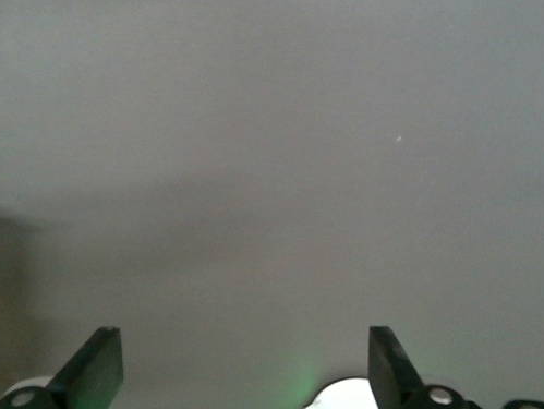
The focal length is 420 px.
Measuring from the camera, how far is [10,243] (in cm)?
66.4

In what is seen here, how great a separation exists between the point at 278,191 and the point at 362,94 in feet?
0.60

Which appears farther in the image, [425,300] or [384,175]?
[425,300]

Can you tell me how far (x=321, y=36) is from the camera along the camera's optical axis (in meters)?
0.55

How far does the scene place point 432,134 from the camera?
23.53 inches

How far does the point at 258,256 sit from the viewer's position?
0.67 m

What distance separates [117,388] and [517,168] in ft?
2.07

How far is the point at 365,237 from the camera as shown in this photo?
2.156 ft

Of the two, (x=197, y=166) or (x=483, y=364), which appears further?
(x=483, y=364)

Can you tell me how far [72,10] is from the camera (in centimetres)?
53.7

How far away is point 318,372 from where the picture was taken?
753 millimetres

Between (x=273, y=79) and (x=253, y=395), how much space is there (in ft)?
1.83

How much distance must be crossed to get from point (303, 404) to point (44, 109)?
0.66 m

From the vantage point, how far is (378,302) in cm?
70.0

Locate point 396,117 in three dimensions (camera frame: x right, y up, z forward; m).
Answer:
(0.173, 0.122, 0.589)

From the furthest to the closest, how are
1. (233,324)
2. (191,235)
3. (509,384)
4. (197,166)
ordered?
(509,384)
(233,324)
(191,235)
(197,166)

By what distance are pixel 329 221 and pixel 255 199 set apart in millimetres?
119

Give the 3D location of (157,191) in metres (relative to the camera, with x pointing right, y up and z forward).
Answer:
(-0.172, 0.020, 0.630)

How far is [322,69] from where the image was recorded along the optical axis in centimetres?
56.5

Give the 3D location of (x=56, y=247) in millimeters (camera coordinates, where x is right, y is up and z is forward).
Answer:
(-345, -68, 666)

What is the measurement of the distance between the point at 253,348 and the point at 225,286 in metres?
0.13

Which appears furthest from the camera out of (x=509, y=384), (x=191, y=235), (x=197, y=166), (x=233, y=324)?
(x=509, y=384)

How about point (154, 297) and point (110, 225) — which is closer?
point (110, 225)
